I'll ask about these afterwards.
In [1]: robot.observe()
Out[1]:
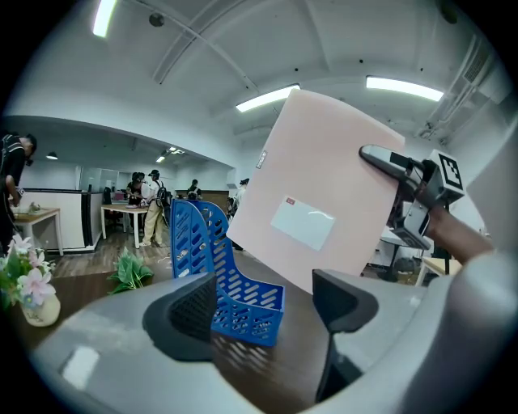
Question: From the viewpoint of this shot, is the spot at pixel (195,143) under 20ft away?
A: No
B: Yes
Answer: B

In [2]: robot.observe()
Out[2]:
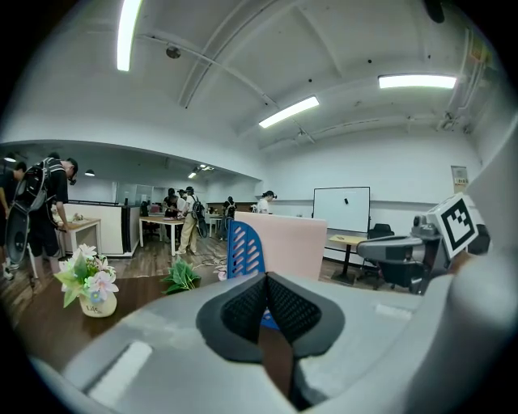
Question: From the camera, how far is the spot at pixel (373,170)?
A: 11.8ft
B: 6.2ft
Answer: B

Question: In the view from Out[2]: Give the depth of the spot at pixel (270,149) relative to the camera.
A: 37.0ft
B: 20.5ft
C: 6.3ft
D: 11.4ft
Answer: D

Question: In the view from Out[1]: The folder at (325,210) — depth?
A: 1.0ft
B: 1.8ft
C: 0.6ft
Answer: C

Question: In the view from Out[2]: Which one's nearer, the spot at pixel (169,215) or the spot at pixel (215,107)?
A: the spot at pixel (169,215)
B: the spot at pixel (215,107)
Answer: B

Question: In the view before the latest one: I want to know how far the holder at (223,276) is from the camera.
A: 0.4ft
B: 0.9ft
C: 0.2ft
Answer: B

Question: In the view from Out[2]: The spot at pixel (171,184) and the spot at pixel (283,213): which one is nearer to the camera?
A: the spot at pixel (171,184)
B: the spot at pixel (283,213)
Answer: B

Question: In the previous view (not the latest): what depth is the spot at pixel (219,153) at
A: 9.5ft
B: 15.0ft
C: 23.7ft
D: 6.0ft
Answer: A

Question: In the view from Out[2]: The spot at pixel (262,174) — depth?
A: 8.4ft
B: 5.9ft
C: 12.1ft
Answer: C

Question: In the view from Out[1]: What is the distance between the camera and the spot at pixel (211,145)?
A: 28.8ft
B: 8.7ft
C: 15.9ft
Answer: B

